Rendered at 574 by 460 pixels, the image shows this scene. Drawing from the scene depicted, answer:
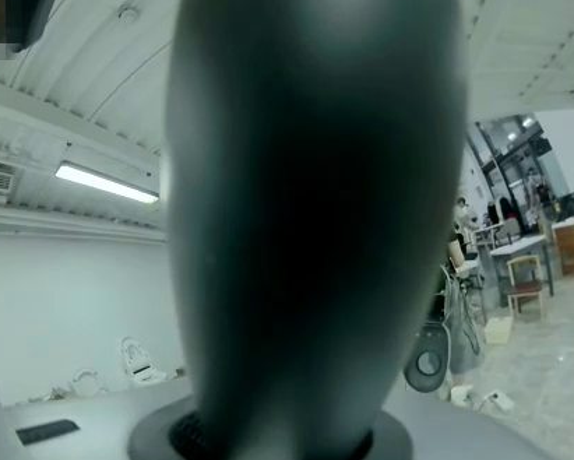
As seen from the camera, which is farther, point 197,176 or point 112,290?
point 112,290

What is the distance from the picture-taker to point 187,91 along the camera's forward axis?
0.085 m

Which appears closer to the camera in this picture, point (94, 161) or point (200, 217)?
point (200, 217)

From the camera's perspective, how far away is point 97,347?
181.1cm

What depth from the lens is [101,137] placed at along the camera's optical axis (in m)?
1.378

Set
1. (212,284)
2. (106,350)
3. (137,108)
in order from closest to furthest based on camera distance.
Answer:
(212,284)
(137,108)
(106,350)

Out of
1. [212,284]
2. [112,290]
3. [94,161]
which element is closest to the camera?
[212,284]

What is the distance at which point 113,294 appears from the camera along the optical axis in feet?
7.819

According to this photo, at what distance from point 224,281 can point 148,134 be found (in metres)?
2.315

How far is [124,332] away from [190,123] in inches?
137.50

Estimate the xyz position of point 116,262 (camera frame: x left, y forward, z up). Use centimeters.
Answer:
(260.1, 262.7, -40.9)

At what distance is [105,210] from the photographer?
2447 mm

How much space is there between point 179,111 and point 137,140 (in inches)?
91.24

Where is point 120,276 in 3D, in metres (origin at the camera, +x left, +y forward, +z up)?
(2.529, 2.609, -0.624)

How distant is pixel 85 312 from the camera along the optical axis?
188.9cm

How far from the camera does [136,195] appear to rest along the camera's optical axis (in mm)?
1971

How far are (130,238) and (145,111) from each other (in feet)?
7.356

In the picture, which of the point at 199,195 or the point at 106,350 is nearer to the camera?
the point at 199,195

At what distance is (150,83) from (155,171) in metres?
0.932

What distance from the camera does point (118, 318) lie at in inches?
90.15

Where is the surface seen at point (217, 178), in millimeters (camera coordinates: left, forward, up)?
(26, 78, 20)

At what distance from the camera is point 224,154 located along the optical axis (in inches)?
3.10
